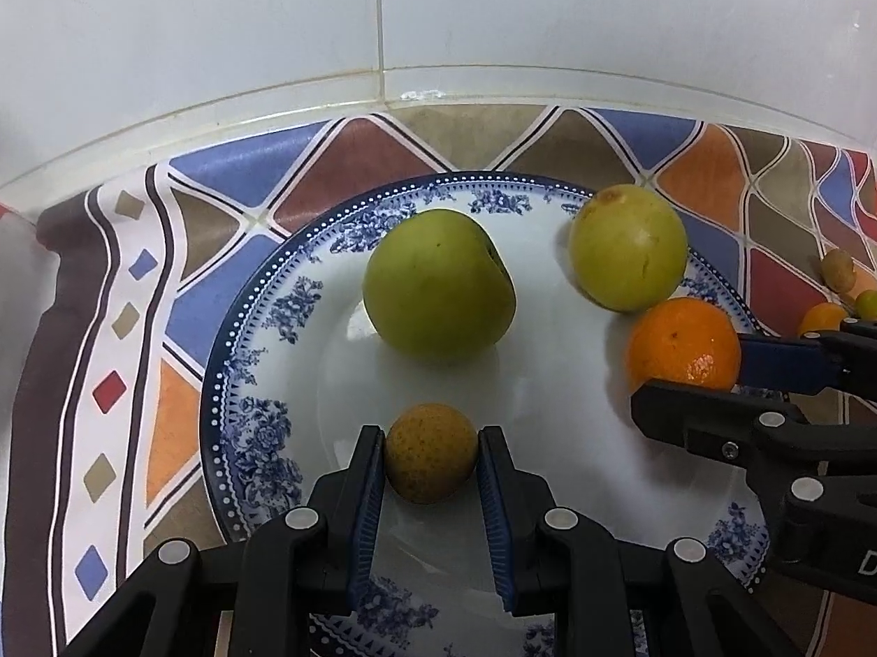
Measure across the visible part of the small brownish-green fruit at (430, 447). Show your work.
Actual size ~ 2.7 cm
Edge pixels: (430, 403), (430, 503)
Size in pixels = 503 - 403 = 100 px
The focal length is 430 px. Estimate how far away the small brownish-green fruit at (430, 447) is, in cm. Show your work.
Distance from the camera = focal length * actual size / size in pixels = 430 * 2.7 / 100 = 11.6 cm
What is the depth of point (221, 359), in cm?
13.5
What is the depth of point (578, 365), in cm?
14.9
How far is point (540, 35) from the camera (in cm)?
18.4
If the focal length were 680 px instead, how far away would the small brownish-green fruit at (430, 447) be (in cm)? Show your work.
Distance from the camera = focal length * actual size / size in pixels = 680 * 2.7 / 100 = 18.4 cm
